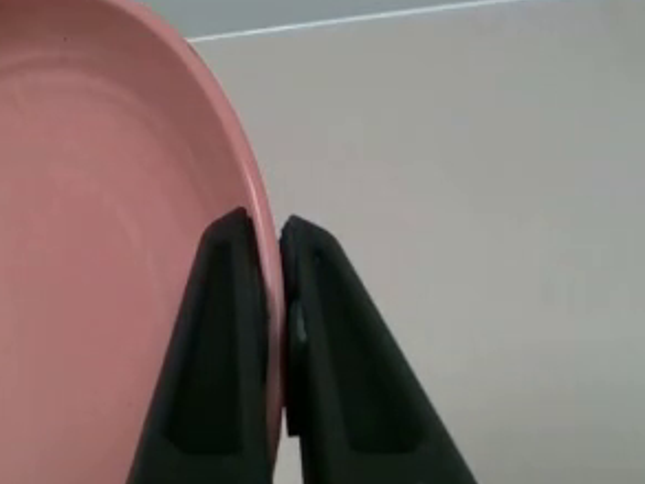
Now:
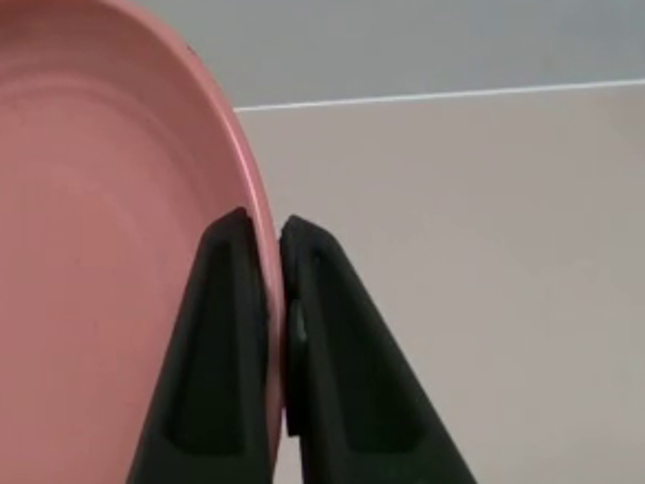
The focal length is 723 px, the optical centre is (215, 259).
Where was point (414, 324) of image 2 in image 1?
[378, 262]
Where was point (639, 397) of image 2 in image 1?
[615, 327]
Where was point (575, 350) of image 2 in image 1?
[547, 281]
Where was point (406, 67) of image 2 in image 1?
out of view
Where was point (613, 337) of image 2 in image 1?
[587, 265]
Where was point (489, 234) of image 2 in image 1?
[456, 161]
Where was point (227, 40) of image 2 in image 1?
out of view
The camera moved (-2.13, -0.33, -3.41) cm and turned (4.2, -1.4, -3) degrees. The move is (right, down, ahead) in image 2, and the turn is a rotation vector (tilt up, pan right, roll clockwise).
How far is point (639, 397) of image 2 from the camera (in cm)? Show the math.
In image 1: (615, 327)
Lens distortion: small
Corrected for the turn = (615, 327) rotated by (-4.2, 1.4, 3) degrees = (637, 404)
Disparity in y = 404 - 397 = 7 px, too small to triangulate
Depth ≈ 37.9 cm
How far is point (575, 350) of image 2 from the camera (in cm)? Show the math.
In image 1: (547, 281)
Lens distortion: small
Corrected for the turn = (547, 281) rotated by (-4.2, 1.4, 3) degrees = (568, 353)
Disparity in x = 568 - 575 = -7 px, too small to triangulate
Depth ≈ 41.2 cm
